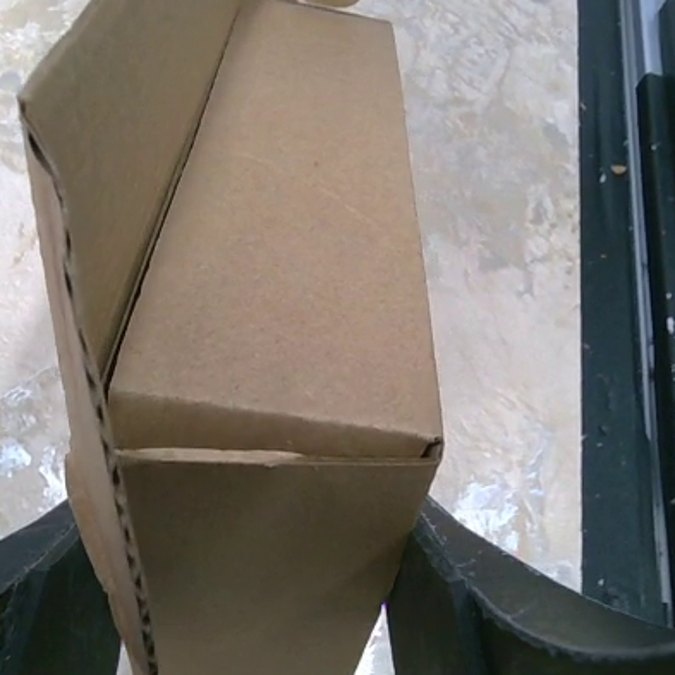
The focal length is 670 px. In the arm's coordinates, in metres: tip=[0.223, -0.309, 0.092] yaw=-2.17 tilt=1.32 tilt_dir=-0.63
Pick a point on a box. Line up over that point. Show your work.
Box: at (213, 121)
Going straight down, the gripper lands at: (259, 485)
Gap right in the image ~ -0.014 m
Gap up in the image ~ 0.069 m
Image right, in the arm's axes = (cos(yaw), sin(yaw)) = (cos(-2.17), sin(-2.17)) = (-0.564, -0.826)
Image up, in the arm's axes = (-sin(yaw), cos(yaw)) = (0.826, -0.564)
Move = gap right * image right + gap up * image up = -0.014 * (-0.564, -0.826) + 0.069 * (0.826, -0.564) = (0.065, -0.027) m
New position = tip + move = (0.223, -0.309) + (0.065, -0.027) = (0.288, -0.336) m
Distance to move = sqrt(0.065**2 + (-0.027)**2) = 0.070 m
Lined up before the move (within 0.02 m)? 0.070 >= 0.02, so no
